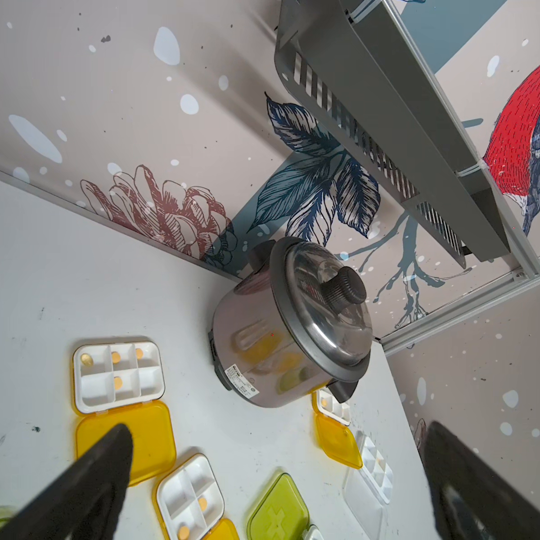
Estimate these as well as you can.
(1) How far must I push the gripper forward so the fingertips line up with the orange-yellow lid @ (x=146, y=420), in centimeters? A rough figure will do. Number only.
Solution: 17
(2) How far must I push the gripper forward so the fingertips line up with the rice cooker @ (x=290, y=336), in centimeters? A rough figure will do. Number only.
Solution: 21
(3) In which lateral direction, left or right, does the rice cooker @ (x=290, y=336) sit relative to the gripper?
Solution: right
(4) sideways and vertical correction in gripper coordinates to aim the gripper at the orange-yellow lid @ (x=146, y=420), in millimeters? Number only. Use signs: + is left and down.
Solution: (147, 219)
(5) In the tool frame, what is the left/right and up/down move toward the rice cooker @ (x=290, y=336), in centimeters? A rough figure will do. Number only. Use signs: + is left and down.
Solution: (-2, 14)
